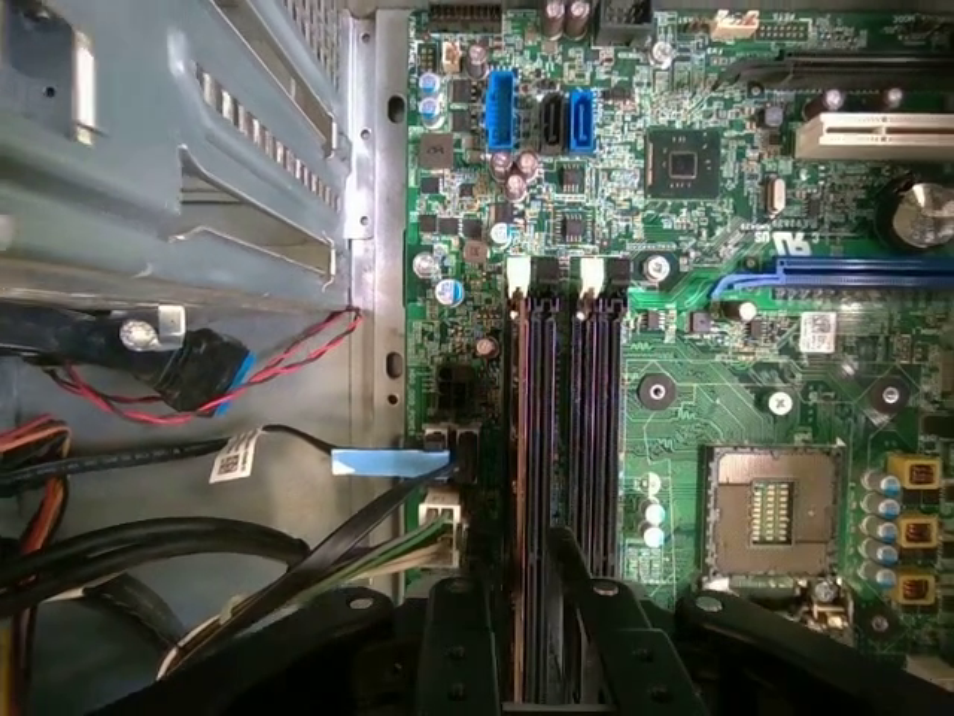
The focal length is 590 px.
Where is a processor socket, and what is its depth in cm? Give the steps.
Pixel: (777, 516)
Endpoints: (708, 511), (835, 513)
Apparent size = √((835 − 708)² + (513 − 511)²) = 127 px
Physical size ≈ 4.2 cm
Distance from the camera = focal length × physical size ÷ apparent size = 590 × 4.2 ÷ 127 = 19.5 cm
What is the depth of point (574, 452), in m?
0.185
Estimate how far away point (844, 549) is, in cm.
19.1
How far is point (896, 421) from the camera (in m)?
0.189
